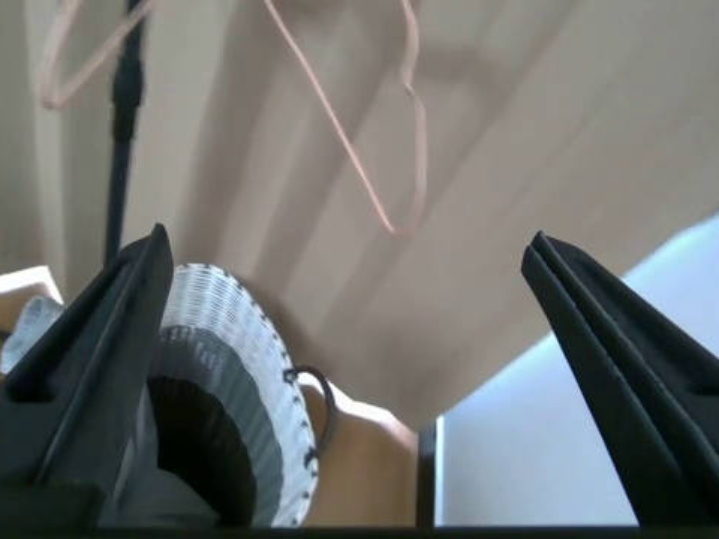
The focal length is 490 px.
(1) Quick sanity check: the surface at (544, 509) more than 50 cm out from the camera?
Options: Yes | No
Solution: Yes
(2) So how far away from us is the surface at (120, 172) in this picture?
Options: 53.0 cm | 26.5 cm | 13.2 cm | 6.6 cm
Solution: 53.0 cm
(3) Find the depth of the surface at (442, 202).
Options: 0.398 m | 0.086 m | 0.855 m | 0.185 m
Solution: 0.855 m
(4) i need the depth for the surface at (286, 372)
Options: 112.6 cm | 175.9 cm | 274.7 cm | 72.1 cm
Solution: 72.1 cm
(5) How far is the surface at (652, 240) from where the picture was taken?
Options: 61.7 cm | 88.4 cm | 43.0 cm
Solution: 88.4 cm
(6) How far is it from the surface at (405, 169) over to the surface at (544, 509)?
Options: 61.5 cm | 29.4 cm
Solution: 61.5 cm
